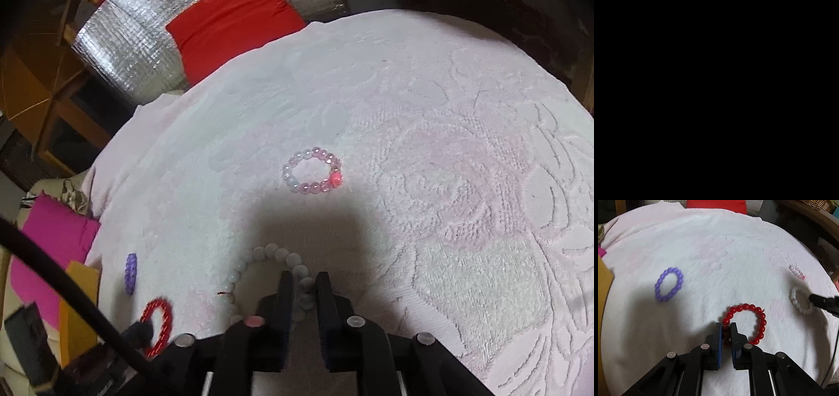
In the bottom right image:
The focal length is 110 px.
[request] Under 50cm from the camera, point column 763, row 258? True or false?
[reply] true
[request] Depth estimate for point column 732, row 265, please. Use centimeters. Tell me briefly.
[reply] 18.7cm, roughly.
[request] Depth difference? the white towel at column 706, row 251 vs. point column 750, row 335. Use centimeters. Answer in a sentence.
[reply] That's about 7.4cm.
